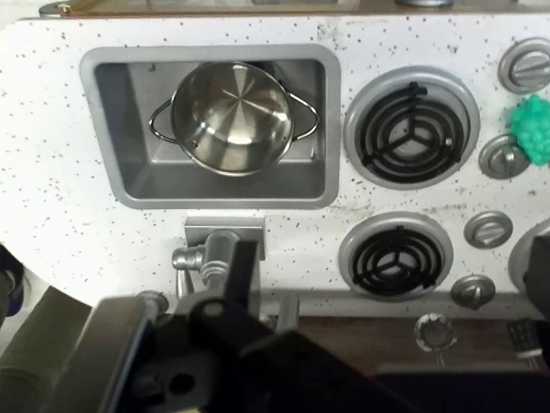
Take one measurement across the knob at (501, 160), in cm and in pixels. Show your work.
Actual size ≈ 4.4 cm
Opposite edges: (489, 142), (512, 177)
Size in the image = √((512 − 489)² + (177 − 142)²) = 42 px
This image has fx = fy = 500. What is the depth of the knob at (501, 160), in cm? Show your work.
Distance = focal length × actual size ÷ size in the image = 500 × 4.4 ÷ 42 = 52.4 cm
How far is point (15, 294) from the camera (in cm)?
149.0
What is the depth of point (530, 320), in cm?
63.9
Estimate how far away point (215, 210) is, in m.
0.573
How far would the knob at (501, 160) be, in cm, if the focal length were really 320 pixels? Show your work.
Distance = focal length × actual size ÷ size in the image = 320 × 4.4 ÷ 42 = 33.5 cm
